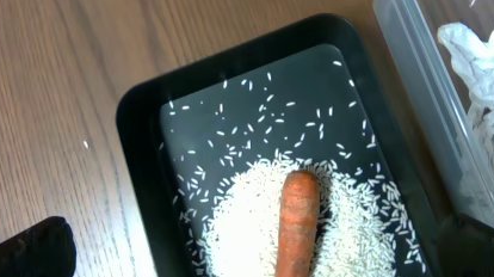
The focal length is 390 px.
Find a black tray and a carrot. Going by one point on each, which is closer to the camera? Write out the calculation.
Black tray: pixel (166, 130), depth ≈ 31.9 cm
Carrot: pixel (301, 199), depth ≈ 26.6 cm
Compare the depths: 26.6 < 31.9
Closer: carrot
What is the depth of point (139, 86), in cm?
29.0
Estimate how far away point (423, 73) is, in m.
0.223
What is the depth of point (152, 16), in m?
0.341
